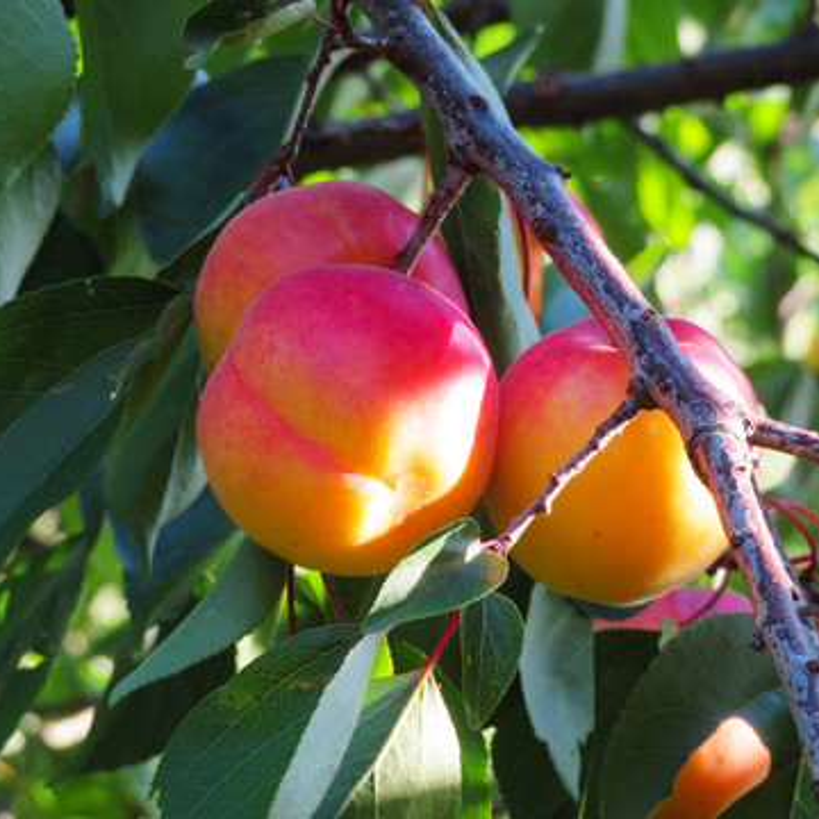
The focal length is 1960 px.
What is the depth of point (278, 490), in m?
0.300
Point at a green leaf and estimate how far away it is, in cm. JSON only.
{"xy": [23, 422], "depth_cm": 35.2}
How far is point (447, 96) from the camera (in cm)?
32.4
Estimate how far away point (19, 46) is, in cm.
33.5
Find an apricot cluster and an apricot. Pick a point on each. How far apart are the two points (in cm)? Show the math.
Apricot cluster: at (424, 410), depth ≈ 30.2 cm
Apricot: at (349, 417), depth ≈ 30.0 cm
Gap in the image plane ≈ 1.1 cm
Depth gap = 30.2 - 30.0 = 0.2 cm
Distance = √(gap in the image plane² + depth gap²) = √(1.1² + 0.2²) = 1.1 cm
